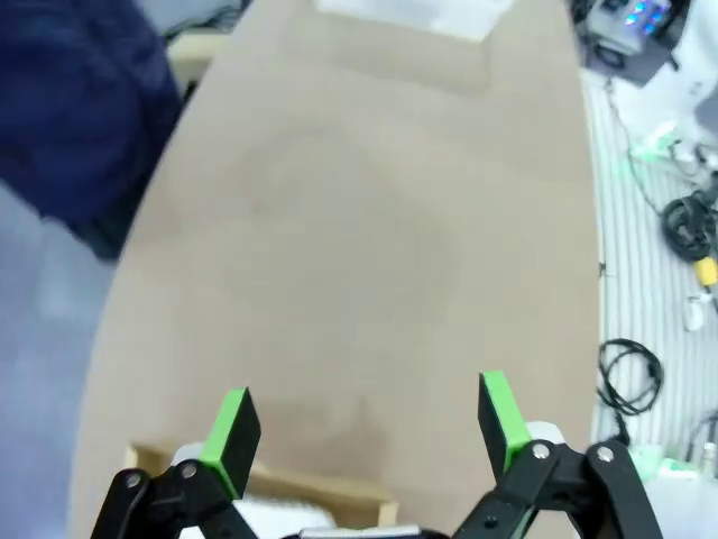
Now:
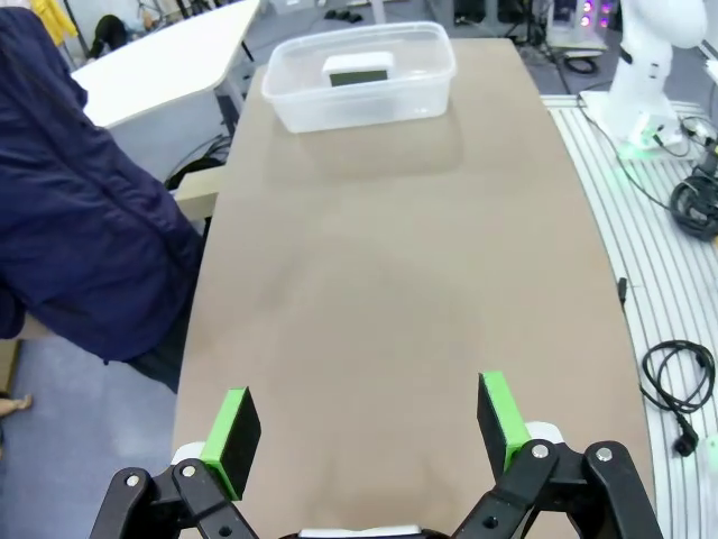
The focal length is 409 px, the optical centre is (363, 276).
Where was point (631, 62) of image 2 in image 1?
[676, 71]
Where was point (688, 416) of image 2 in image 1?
[626, 417]
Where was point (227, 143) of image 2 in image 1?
[235, 13]
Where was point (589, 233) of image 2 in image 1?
[590, 206]
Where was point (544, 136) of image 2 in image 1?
[572, 101]
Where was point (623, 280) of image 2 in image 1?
[600, 266]
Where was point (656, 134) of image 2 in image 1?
[672, 145]
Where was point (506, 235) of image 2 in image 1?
[510, 178]
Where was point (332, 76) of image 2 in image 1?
out of view
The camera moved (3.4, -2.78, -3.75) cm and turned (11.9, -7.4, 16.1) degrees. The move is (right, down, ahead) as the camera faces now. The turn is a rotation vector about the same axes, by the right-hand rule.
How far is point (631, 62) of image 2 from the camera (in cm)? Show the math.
Same point in image 1: (676, 71)
Lens distortion: too large to triangulate
Depth by eye ≈ 61.3 cm
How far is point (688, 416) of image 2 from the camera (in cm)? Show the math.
Same point in image 1: (626, 417)
Lens distortion: too large to triangulate
Depth by eye ≈ 48.0 cm
